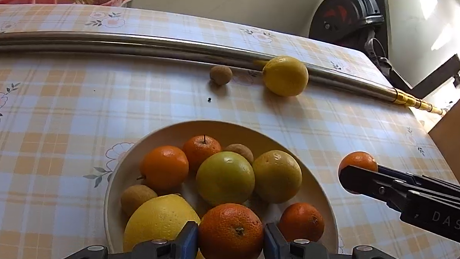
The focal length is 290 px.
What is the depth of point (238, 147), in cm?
27.0
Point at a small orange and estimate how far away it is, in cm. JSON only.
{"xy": [231, 240], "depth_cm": 12.8}
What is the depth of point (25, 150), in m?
0.22
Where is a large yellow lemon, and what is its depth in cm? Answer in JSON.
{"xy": [284, 74], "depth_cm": 36.1}
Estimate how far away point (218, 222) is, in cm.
13.2
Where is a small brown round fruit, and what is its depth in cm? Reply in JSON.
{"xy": [134, 196], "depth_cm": 19.6}
